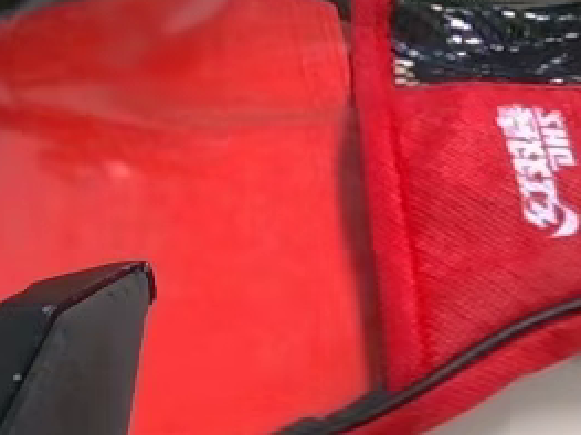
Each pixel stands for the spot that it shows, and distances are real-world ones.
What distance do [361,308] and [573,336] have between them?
0.160 feet

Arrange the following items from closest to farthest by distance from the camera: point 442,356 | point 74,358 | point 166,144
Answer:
1. point 74,358
2. point 442,356
3. point 166,144

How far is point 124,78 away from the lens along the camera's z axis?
24.9cm

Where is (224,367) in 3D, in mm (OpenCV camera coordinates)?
(-14, 33, 192)

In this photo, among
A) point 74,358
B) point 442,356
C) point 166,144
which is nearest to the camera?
point 74,358

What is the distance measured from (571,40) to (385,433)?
0.446ft

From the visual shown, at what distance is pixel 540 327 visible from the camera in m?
0.191

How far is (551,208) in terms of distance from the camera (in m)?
0.206

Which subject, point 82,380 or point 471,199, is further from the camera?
point 471,199

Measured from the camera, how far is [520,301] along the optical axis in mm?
195

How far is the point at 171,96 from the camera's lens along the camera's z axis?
24.5cm

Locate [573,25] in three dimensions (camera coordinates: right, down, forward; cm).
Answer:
(8.5, -5.8, 25.3)

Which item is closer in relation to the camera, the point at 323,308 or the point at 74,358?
the point at 74,358

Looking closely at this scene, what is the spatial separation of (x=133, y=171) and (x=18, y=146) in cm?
3.3

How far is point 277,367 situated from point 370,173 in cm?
5.5

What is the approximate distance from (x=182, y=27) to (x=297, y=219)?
0.251 feet

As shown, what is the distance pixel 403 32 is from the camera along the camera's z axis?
0.830 feet

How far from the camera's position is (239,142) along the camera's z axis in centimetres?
23.4

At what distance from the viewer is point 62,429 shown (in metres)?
0.075

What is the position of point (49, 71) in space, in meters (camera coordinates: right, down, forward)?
(-0.068, -0.041, 0.251)

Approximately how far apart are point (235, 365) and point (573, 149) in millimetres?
101

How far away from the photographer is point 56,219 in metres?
0.222

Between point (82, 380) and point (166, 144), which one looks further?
point (166, 144)
